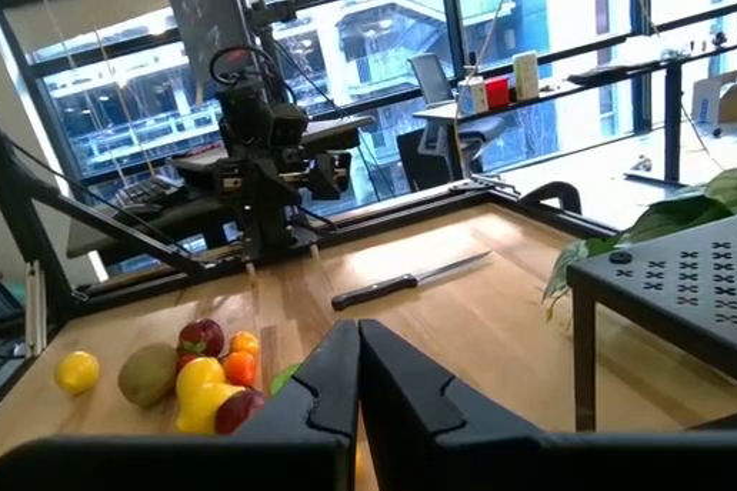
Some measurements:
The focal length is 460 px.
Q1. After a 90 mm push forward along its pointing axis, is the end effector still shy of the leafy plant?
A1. yes

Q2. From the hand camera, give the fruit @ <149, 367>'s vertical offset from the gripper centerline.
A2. down 203 mm

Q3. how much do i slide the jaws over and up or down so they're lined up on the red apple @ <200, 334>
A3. left 137 mm and down 194 mm

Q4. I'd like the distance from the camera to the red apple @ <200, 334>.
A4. approx. 488 mm

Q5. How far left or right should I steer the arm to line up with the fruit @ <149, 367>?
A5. left 177 mm

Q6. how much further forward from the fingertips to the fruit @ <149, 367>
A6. approx. 285 mm

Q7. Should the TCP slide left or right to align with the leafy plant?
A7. right

